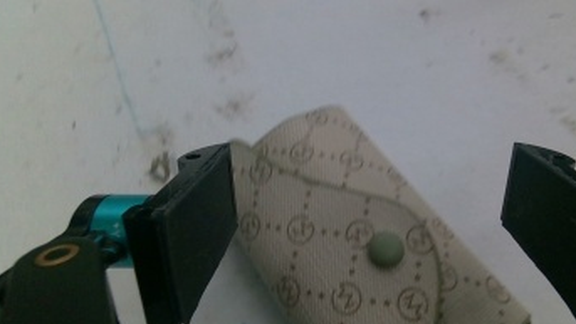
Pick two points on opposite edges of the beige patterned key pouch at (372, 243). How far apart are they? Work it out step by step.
Actual size ≈ 5.7 cm
Edge pixels: (289, 318), (420, 200)
Apparent size = √((420 − 289)² + (318 − 200)²) = 176 px
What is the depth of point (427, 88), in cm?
18.6
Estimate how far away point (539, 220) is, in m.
0.089
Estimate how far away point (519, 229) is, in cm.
9.7
